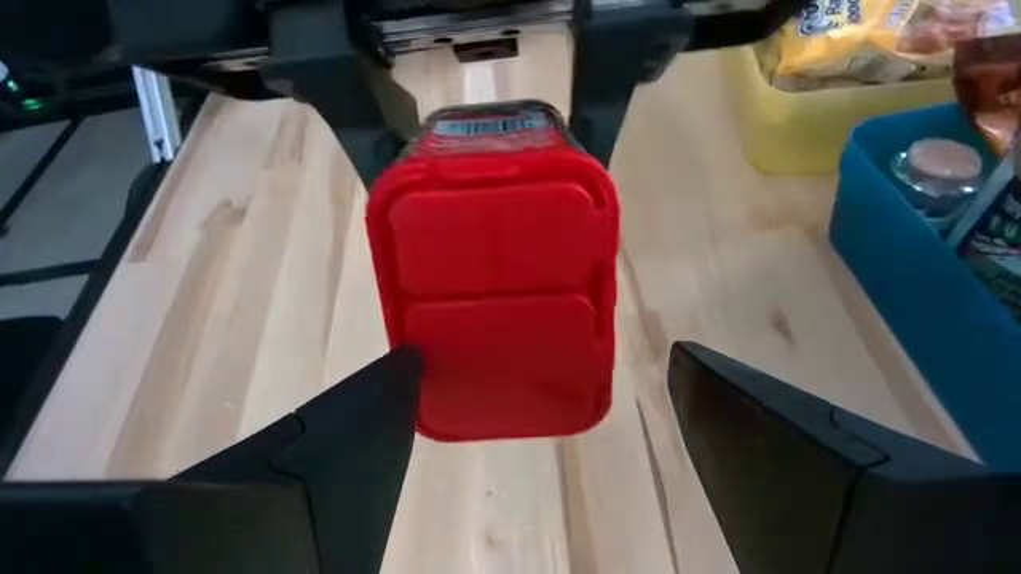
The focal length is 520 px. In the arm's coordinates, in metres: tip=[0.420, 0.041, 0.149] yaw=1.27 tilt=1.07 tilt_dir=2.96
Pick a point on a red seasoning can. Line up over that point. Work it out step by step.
Red seasoning can: pixel (495, 208)
Where the gripper would land: (559, 381)
Gap right in the image ≈ -0.007 m
Gap up in the image ≈ 0.019 m
Image right, in the arm's axes = (cos(yaw), sin(yaw)) = (cos(1.27), sin(1.27)) = (0.296, 0.955)
Image up, in the arm's axes = (-sin(yaw), cos(yaw)) = (-0.955, 0.296)
Move = gap right × image right + gap up × image up = -0.007 × (0.296, 0.955) + 0.019 × (-0.955, 0.296) = (-0.020, -0.001) m
Target = tip + move = (0.420, 0.041) + (-0.020, -0.001) = (0.400, 0.040) m
Distance to move = √((-0.020)² + (-0.001)²) = 0.02002 m
Lined up before the move (within 0.02 m)? 0.02002 ≥ 0.02, so no
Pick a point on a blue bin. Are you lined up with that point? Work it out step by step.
Blue bin: pixel (954, 329)
Where the gripper would land: (559, 381)
Gap right in the image ≈ 0.157 m
Gap up in the image ≈ 0.071 m
Image right, in the arm's axes = (cos(yaw), sin(yaw)) = (cos(1.27), sin(1.27)) = (0.296, 0.955)
Image up, in the arm's axes = (-sin(yaw), cos(yaw)) = (-0.955, 0.296)
Move = gap right × image right + gap up × image up = 0.157 × (0.296, 0.955) + 0.071 × (-0.955, 0.296) = (-0.021, 0.171) m
Target = tip + move = (0.420, 0.041) + (-0.021, 0.171) = (0.399, 0.212) m
Distance to move = √((-0.021)² + 0.171²) = 0.172 m
Lined up (within 0.02 m)? 0.172 ≥ 0.02, so no
